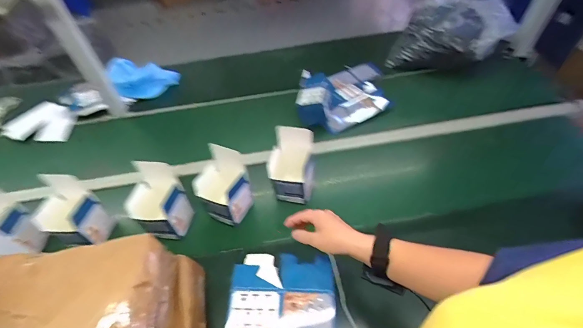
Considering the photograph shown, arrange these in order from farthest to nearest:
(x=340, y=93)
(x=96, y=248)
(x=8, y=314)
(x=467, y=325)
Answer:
(x=340, y=93) > (x=96, y=248) > (x=8, y=314) > (x=467, y=325)

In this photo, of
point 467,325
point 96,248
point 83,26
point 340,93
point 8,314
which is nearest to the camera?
point 467,325

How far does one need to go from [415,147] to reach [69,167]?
1.11 meters

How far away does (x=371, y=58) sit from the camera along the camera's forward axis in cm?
137.3

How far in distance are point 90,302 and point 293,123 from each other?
715 mm

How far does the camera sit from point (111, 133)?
101.1 cm

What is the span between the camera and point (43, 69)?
205.2 centimetres

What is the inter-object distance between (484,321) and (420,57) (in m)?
0.94

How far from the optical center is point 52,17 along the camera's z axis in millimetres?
738

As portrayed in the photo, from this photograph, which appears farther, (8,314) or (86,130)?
(86,130)

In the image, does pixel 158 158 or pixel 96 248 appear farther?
pixel 158 158

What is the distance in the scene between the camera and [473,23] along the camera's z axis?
1.03 meters

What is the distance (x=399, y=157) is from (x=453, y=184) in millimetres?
181

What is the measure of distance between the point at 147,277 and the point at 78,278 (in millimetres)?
100

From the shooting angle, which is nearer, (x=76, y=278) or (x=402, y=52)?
(x=76, y=278)

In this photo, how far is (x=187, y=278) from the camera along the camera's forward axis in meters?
0.55

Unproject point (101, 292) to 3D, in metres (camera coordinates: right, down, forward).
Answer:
(-0.270, 0.183, 0.431)

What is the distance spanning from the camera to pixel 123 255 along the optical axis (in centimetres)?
47.1

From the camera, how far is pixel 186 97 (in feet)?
4.04

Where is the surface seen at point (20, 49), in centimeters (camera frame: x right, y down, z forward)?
(-173.7, -73.7, 194.0)

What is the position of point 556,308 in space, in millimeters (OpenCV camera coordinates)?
(189, 103, 216)

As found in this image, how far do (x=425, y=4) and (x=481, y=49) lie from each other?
25.0 cm

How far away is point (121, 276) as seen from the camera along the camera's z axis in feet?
1.47
